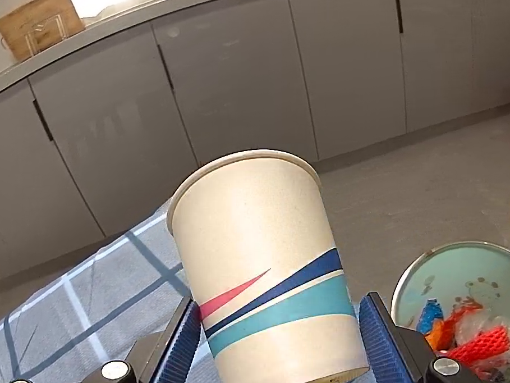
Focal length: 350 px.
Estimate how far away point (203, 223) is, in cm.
12.5
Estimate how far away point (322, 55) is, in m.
1.070
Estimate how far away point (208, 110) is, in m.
1.068
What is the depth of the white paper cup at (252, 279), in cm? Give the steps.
Physical size ≈ 5.4 cm
Edges: (193, 295), (338, 256)
Size in the image = √((338 - 193)² + (295 - 256)²) = 150 px
Depth = focal length × physical size / size in the image = 350 × 5.4 / 150 = 12.6 cm
